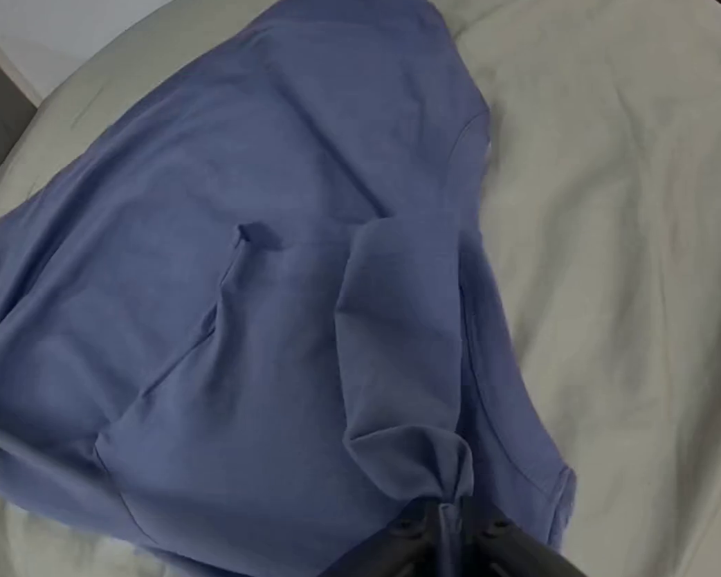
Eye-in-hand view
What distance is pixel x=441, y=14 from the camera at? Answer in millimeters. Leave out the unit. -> 297
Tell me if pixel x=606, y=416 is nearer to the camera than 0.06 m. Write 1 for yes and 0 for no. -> 0
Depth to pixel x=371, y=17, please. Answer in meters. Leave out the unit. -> 0.290
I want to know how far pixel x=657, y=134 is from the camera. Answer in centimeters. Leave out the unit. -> 17.7
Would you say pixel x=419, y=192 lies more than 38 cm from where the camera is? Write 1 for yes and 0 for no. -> 0
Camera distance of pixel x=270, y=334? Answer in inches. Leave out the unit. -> 7.6
